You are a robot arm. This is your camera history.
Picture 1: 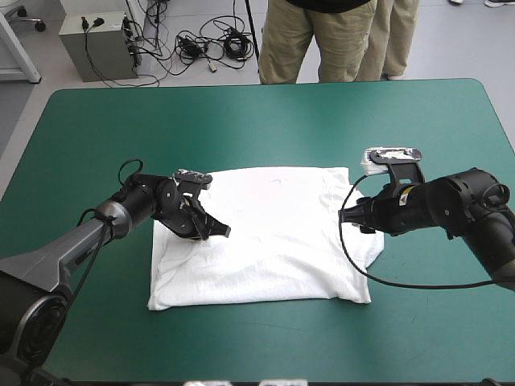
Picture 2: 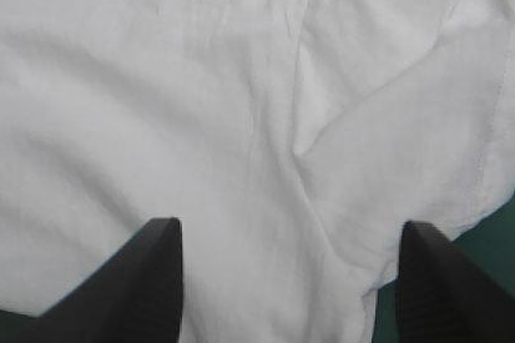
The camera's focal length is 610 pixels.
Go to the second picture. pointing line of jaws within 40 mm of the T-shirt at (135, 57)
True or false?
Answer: false
